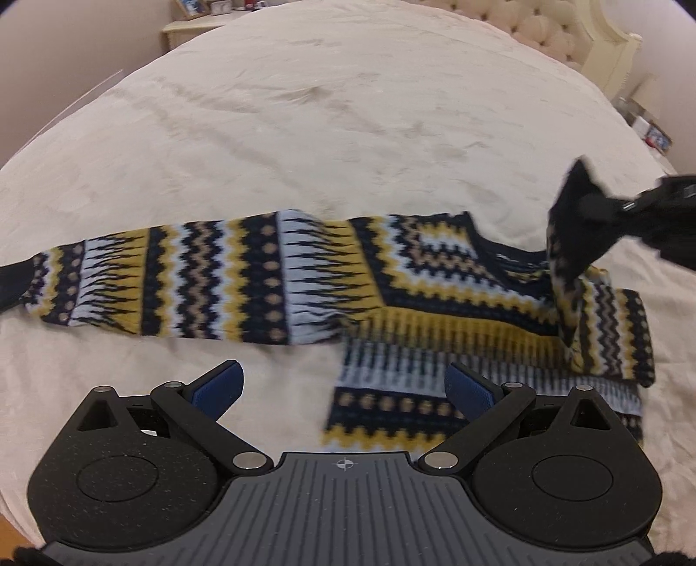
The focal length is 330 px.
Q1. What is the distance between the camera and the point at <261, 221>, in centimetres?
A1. 29.7

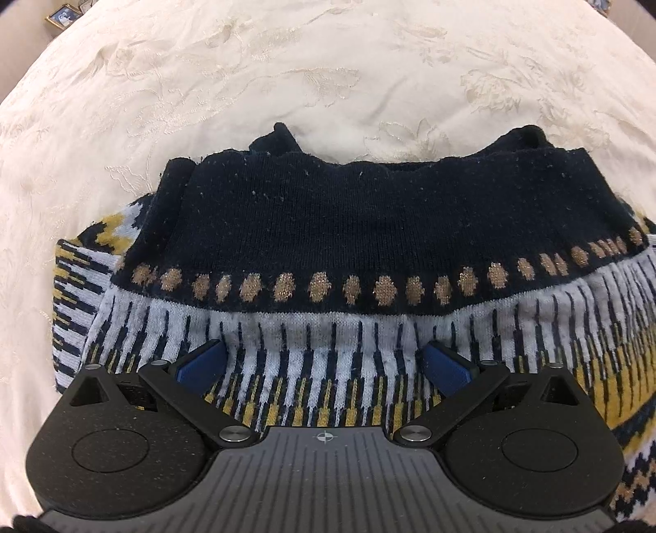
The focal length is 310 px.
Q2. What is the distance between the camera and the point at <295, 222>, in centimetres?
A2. 13.9

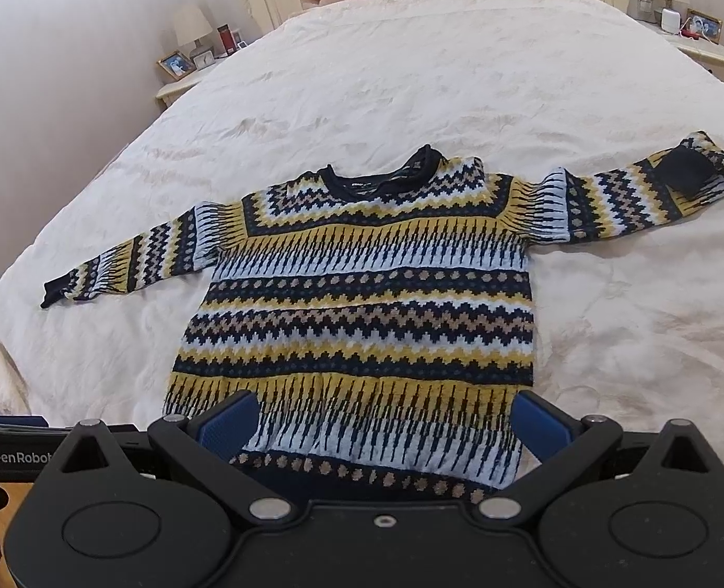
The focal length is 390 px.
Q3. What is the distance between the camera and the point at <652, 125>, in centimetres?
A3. 47.7

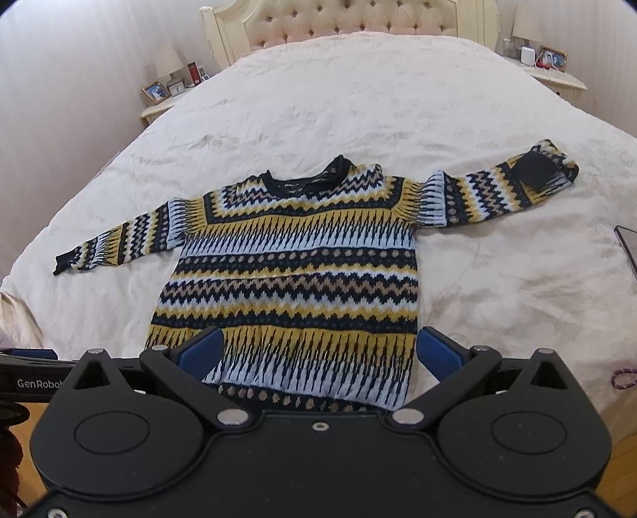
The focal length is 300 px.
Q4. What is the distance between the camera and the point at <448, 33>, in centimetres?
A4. 114.3

